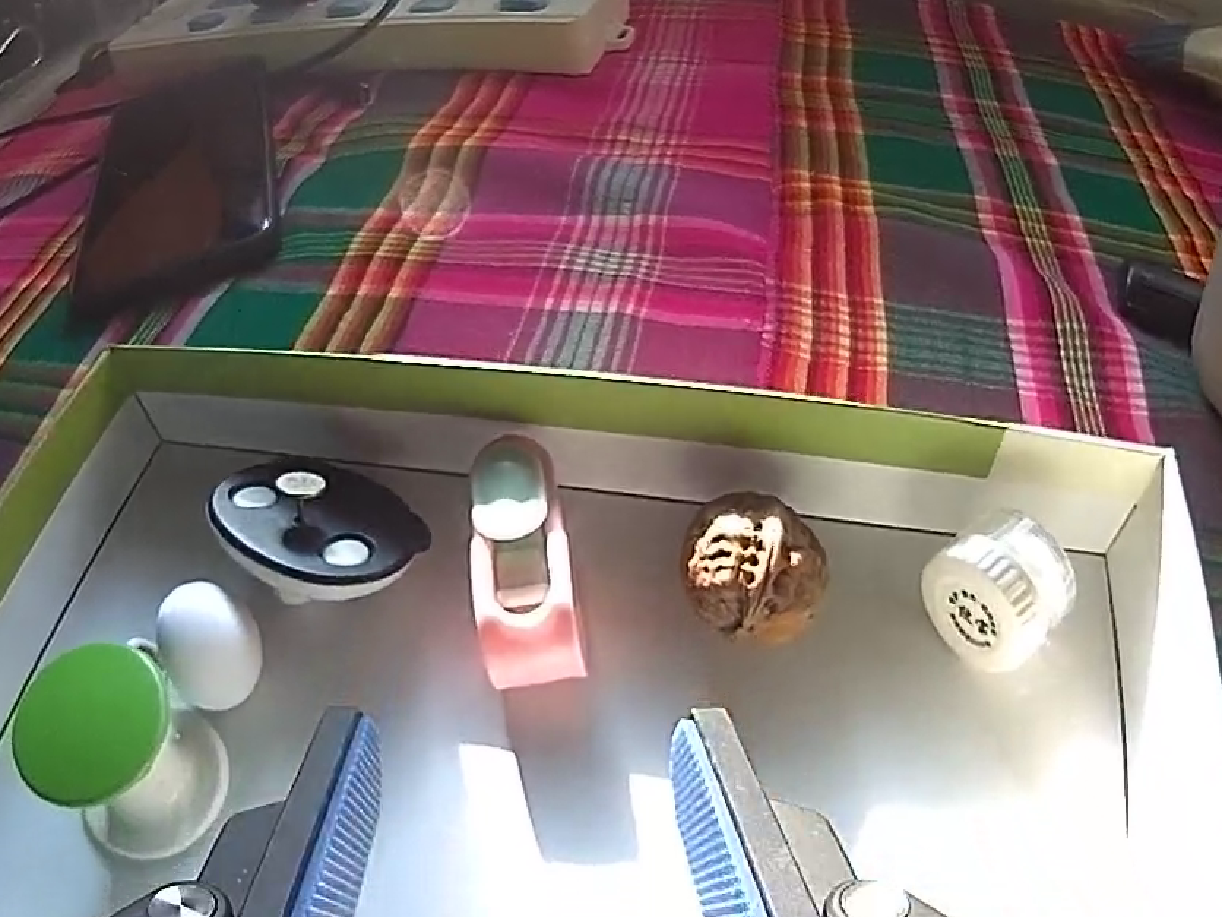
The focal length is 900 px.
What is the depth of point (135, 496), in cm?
21.6
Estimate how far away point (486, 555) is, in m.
0.168
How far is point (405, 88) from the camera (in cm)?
33.6
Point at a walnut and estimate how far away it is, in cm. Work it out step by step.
Position in the image: (754, 565)
Edges: (684, 544), (823, 590)
Apparent span = √((823 − 684)² + (590 − 544)²) = 146 px
Real span ≈ 2.7 cm
Depth = focal length × real span / apparent span = 900 × 2.7 / 146 = 16.6 cm
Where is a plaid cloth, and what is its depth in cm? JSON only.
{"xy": [885, 196], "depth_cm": 25.9}
